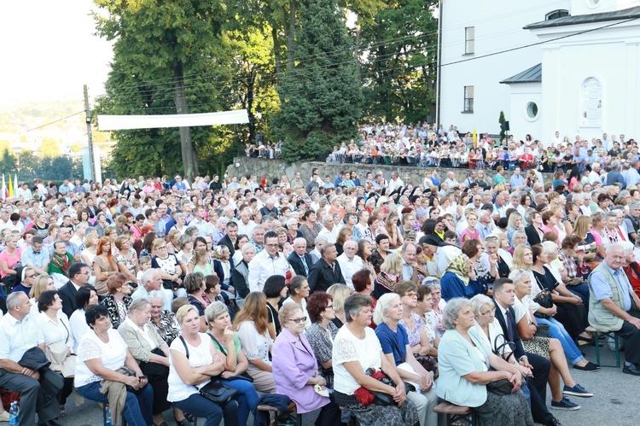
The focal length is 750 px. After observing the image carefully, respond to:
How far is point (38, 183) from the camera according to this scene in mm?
23703

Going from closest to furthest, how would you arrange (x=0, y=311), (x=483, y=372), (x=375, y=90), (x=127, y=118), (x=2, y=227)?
1. (x=483, y=372)
2. (x=0, y=311)
3. (x=2, y=227)
4. (x=127, y=118)
5. (x=375, y=90)

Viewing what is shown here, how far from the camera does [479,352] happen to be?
6.53 metres

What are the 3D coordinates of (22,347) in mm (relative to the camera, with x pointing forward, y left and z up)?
(6996, 2782, -1253)

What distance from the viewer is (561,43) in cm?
2847

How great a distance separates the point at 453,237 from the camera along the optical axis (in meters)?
10.0

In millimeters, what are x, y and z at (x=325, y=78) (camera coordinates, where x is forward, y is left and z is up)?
(30516, -226, 5502)

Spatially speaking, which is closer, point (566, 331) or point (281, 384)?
point (281, 384)

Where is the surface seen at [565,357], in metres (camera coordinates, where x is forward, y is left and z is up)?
(8.12, -2.66, -1.57)

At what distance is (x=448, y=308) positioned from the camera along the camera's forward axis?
651 cm

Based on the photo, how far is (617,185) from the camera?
1545cm

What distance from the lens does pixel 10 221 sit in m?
14.3

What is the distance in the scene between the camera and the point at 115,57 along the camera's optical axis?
35.1 meters

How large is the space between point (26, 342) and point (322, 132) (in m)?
24.6

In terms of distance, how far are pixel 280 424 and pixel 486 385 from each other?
6.31 feet

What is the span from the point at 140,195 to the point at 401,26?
2613cm

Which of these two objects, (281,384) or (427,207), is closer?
(281,384)

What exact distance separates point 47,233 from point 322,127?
19862 mm

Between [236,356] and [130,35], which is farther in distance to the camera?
[130,35]

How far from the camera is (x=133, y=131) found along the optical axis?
123 ft

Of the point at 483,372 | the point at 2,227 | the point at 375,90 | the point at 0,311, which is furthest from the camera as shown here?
the point at 375,90

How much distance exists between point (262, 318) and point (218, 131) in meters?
34.8

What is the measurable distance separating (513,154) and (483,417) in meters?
18.5
